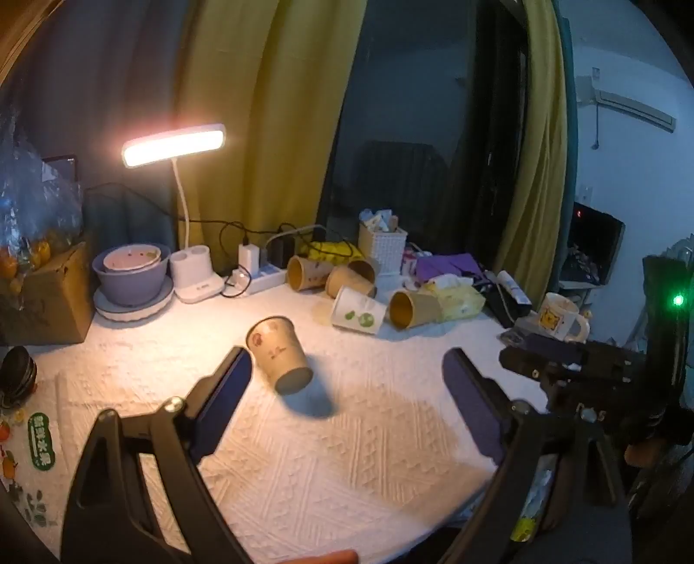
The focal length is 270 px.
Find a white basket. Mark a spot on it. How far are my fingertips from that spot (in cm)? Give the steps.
Where the fingertips would meet: at (344, 351), depth ≈ 13.1 cm
White basket: at (386, 247), depth ≈ 64.5 cm
Forward = object depth - fingertip depth = 64.5 - 13.1 = 51.4 cm
Right of the fingertips ≈ 10.3 cm
Down from the fingertips ≈ -11.9 cm
Straight-line distance = sqrt(forward^2 + right^2 + down^2) = sqrt(51.4^2 + 10.3^2 + (-11.9)^2) = 53.8 cm
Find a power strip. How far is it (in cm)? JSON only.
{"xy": [271, 277], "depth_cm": 54.6}
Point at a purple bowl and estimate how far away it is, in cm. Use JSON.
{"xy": [133, 288], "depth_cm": 34.0}
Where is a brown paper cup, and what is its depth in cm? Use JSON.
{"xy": [273, 343], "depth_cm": 30.3}
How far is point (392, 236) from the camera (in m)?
0.636
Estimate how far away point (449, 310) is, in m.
0.489
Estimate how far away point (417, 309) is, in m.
0.439
